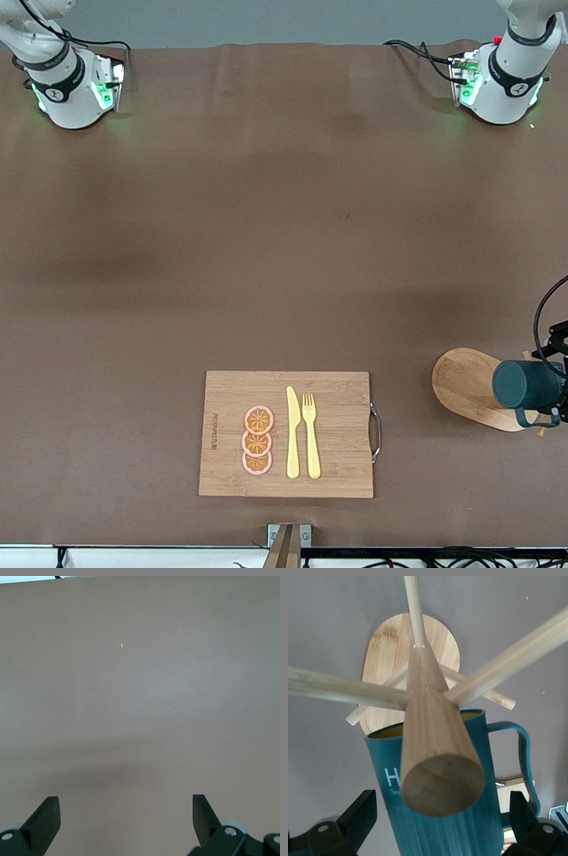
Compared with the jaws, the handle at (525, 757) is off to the right.
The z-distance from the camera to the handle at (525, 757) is 179 millimeters.
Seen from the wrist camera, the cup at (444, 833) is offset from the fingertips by 3 millimeters right.
